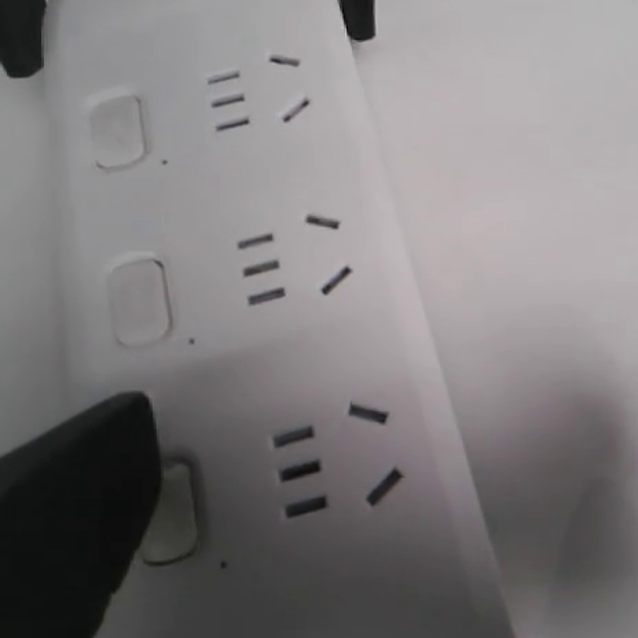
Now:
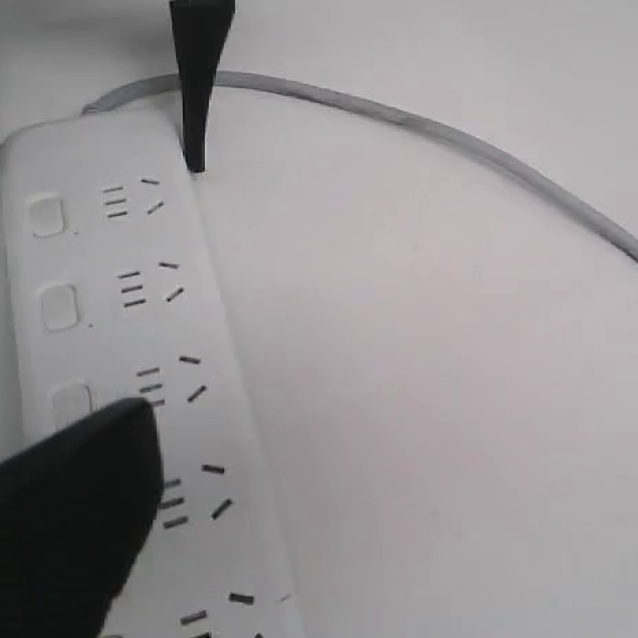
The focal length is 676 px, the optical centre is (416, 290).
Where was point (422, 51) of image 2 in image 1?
out of view
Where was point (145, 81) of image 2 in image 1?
out of view
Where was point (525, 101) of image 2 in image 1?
out of view
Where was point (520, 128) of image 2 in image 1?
out of view
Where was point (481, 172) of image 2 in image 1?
out of view
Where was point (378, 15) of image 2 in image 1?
out of view
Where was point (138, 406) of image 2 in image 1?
on the gripper
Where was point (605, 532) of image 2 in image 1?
out of view
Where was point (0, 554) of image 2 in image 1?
on the gripper
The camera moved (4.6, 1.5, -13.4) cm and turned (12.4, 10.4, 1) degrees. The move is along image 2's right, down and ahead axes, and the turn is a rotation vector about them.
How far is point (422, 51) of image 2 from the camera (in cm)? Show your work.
Same point in image 1: out of view, so can't triangulate
Depth ≈ 36.8 cm
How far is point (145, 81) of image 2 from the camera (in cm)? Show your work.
Same point in image 1: out of view, so can't triangulate
Depth ≈ 33.5 cm
